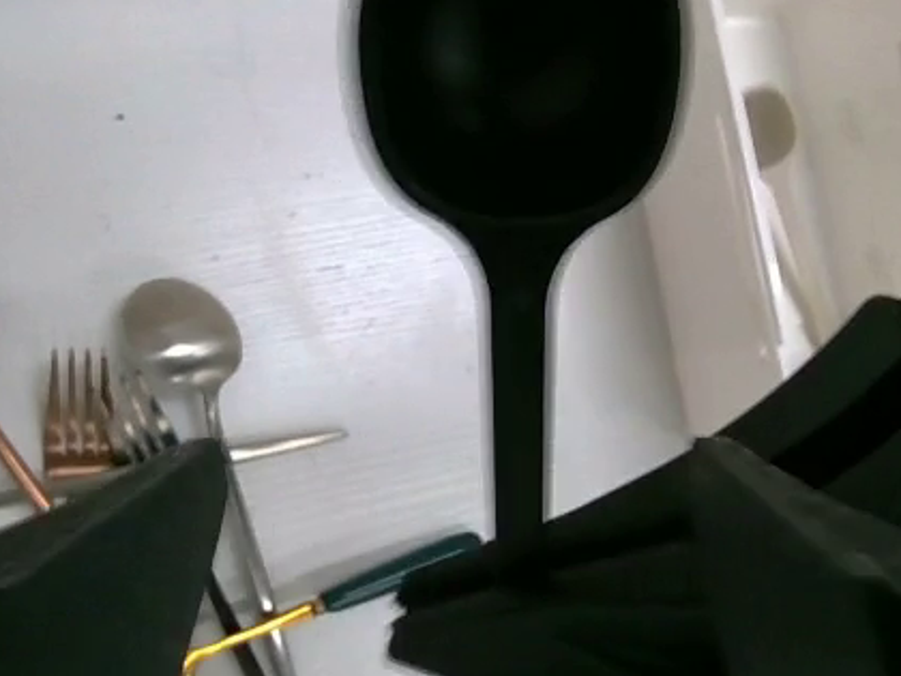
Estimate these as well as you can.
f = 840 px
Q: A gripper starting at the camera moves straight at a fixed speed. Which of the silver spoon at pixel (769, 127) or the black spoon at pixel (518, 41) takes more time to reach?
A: the silver spoon
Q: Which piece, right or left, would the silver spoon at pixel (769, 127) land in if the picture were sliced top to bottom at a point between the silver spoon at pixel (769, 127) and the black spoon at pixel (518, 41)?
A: right
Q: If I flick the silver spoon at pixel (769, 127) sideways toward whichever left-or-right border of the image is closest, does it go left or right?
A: right
